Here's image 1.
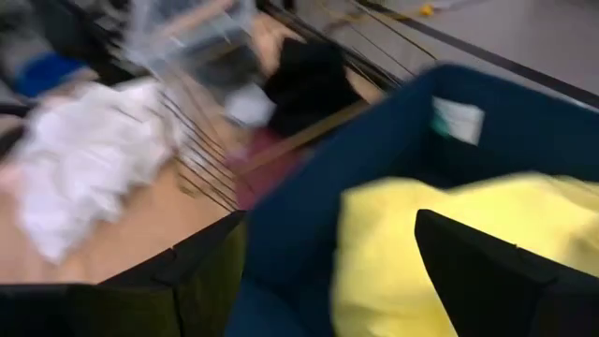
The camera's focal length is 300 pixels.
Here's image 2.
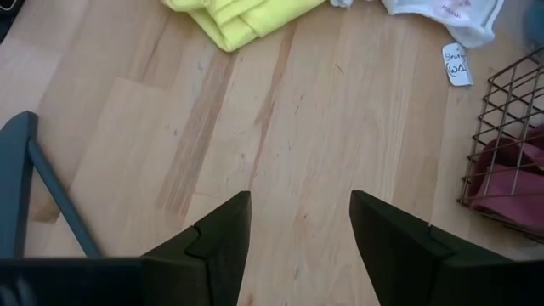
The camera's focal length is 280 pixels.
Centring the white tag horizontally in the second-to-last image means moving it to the left.
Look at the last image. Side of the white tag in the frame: right.
